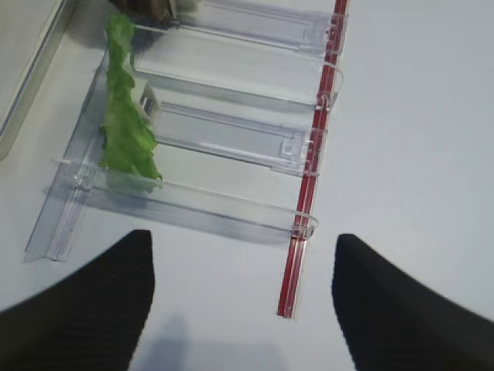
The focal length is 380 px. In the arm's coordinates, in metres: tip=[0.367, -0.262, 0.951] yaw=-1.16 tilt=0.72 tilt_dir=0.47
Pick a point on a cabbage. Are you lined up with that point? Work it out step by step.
Cabbage: pixel (123, 116)
Where the gripper would land if lowered vertically: (258, 281)
Error right in the picture ≈ -0.076 m
Error up in the picture ≈ 0.088 m
Picture right, in the arm's axes = (cos(yaw), sin(yaw)) = (cos(-1.16), sin(-1.16)) = (0.399, -0.917)
Picture up, in the arm's axes = (-sin(yaw), cos(yaw)) = (0.917, 0.399)
Move = error right × picture right + error up × picture up = -0.076 × (0.399, -0.917) + 0.088 × (0.917, 0.399) = (0.050, 0.105) m
New position = tip + move = (0.367, -0.262) + (0.050, 0.105) = (0.417, -0.157) m
Length of the move = √(0.050² + 0.105²) = 0.116 m
Lined up (within 0.02 m)? 0.116 ≥ 0.02, so no
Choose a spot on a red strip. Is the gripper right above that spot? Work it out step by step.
Red strip: pixel (304, 202)
Where the gripper would land if lowered vertically: (258, 281)
Error right in the picture ≈ 0.035 m
Error up in the picture ≈ 0.057 m
Picture right, in the arm's axes = (cos(yaw), sin(yaw)) = (cos(-1.16), sin(-1.16)) = (0.399, -0.917)
Picture up, in the arm's axes = (-sin(yaw), cos(yaw)) = (0.917, 0.399)
Move = error right × picture right + error up × picture up = 0.035 × (0.399, -0.917) + 0.057 × (0.917, 0.399) = (0.066, -0.009) m
New position = tip + move = (0.367, -0.262) + (0.066, -0.009) = (0.433, -0.271) m
Length of the move = √(0.066² + (-0.009)²) = 0.067 m
Lined up (within 0.02 m)? 0.067 ≥ 0.02, so no
